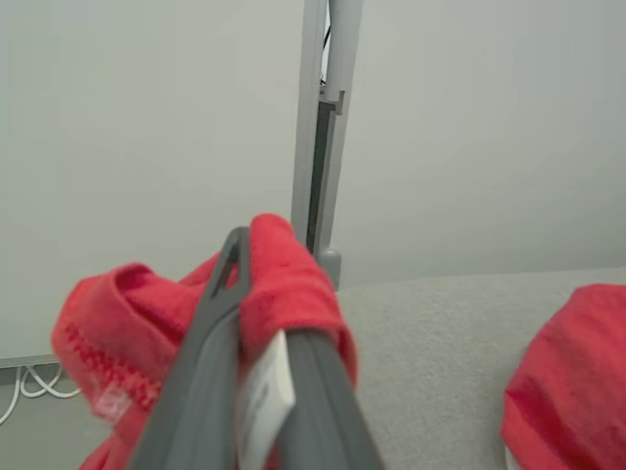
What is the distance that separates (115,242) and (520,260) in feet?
2.45

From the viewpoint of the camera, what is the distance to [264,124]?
532 mm

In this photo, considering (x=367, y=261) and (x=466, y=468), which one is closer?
(x=466, y=468)

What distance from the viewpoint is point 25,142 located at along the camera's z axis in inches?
17.44

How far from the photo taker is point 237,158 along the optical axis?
0.54 metres

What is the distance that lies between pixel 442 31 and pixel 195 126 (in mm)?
364

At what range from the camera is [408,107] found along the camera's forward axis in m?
0.59

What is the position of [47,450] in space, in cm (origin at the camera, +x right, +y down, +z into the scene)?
(-39.8, 32.6, 54.1)

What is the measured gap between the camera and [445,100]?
1.967ft

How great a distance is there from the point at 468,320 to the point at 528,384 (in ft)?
0.39

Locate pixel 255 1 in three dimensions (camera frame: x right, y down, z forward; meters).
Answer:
(-0.069, -0.285, 0.455)

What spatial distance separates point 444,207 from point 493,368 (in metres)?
0.43

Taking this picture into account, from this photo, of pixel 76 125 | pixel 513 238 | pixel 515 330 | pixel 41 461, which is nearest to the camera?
pixel 515 330

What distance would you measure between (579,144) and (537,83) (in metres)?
0.16

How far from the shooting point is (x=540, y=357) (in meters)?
0.24

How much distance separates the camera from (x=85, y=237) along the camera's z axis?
0.53 meters

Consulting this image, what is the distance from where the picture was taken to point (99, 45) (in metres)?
0.42

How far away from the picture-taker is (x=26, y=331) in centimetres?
56.3

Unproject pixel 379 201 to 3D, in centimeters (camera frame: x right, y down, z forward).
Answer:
(10.6, -5.6, 65.4)

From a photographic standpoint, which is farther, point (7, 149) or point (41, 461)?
point (41, 461)

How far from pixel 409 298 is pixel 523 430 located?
169mm

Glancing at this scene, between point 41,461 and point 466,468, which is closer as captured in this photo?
point 466,468

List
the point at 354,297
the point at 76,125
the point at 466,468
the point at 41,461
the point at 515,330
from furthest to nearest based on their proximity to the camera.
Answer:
the point at 41,461, the point at 76,125, the point at 354,297, the point at 515,330, the point at 466,468
